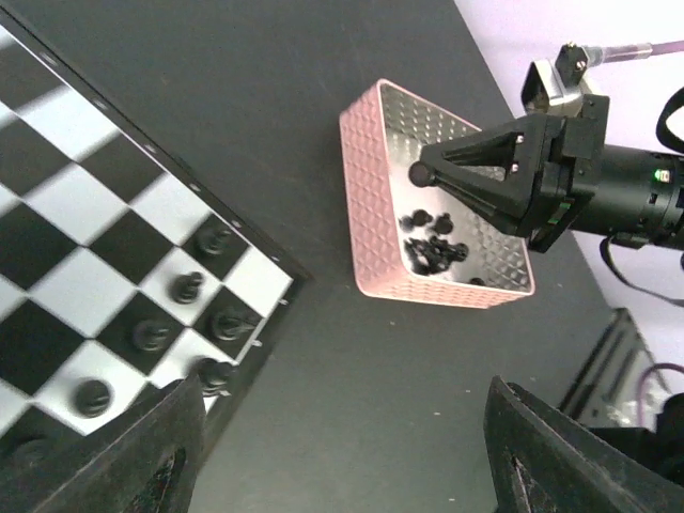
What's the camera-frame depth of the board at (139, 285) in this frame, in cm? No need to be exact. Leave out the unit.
21
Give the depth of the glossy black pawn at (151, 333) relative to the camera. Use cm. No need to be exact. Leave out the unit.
20
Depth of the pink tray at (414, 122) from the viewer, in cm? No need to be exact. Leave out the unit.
39
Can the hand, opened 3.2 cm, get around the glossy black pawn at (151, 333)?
yes
